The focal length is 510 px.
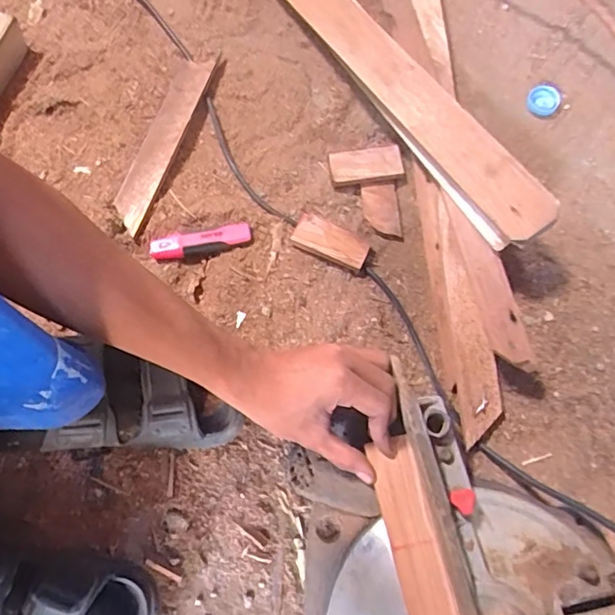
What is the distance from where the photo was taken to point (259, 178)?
22.29 inches

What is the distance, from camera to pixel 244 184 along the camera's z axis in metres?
0.566

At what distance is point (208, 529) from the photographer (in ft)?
1.452

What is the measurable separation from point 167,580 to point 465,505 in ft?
0.843

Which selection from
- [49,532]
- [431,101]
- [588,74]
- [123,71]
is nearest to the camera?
[49,532]

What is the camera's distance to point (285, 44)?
0.632 m

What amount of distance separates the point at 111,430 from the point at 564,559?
0.367m

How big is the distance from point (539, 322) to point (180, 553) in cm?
39.2

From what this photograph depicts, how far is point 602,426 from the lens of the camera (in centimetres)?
46.1

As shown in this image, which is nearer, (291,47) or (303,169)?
(303,169)

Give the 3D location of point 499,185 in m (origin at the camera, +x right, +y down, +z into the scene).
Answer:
(0.174, -0.110, 0.460)

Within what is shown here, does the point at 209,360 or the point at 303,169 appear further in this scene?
the point at 303,169

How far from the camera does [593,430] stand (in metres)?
0.462

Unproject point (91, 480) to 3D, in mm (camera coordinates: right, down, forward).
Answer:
(-191, 153, 450)

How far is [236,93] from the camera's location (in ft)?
2.016

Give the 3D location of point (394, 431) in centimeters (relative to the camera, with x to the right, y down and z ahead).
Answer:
(7.1, 10.1, 41.4)

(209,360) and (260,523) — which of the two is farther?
(260,523)

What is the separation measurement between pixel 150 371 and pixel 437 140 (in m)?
0.341

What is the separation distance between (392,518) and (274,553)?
0.112m

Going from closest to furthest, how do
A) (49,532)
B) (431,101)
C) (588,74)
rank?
(49,532) → (431,101) → (588,74)

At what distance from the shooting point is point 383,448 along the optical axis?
403 millimetres

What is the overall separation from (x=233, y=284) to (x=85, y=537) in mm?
264

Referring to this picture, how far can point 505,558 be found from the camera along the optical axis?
0.386 meters
